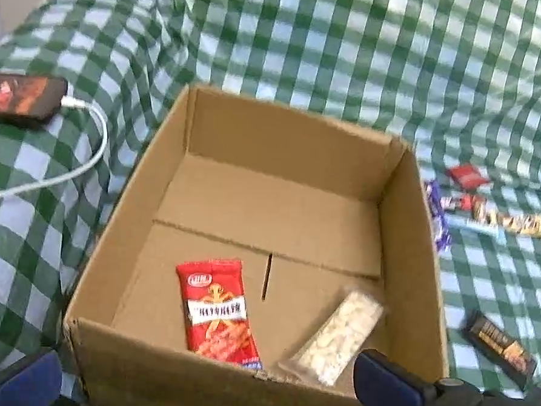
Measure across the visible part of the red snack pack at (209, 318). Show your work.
True size ≈ 5.6 cm
Edges: (187, 323), (246, 311)
Apparent size = √((246 − 187)² + (323 − 311)²) = 60 px
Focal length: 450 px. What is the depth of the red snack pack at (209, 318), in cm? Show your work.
Distance = focal length × true size ÷ apparent size = 450 × 5.6 ÷ 60 = 42.0 cm
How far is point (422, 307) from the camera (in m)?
0.36
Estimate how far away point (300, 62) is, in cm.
73.4
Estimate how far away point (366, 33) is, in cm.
69.0
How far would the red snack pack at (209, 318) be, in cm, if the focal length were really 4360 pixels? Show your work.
Distance = focal length × true size ÷ apparent size = 4360 × 5.6 ÷ 60 = 406.9 cm
